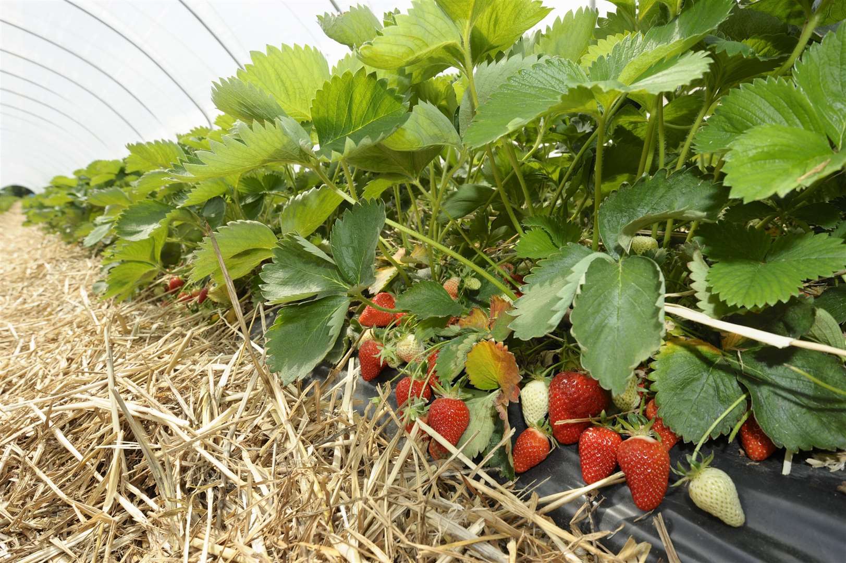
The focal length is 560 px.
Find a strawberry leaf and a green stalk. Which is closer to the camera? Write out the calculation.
Strawberry leaf: pixel (619, 318), depth ≈ 29.9 cm
Green stalk: pixel (422, 239), depth ≈ 42.2 cm
Comparison: 29.9 < 42.2
Answer: strawberry leaf
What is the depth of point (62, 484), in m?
0.482
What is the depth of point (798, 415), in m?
0.311
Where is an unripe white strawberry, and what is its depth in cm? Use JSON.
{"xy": [716, 495], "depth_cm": 30.2}
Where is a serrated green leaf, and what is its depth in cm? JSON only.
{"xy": [248, 150], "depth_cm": 36.9}
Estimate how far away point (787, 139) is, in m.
0.274
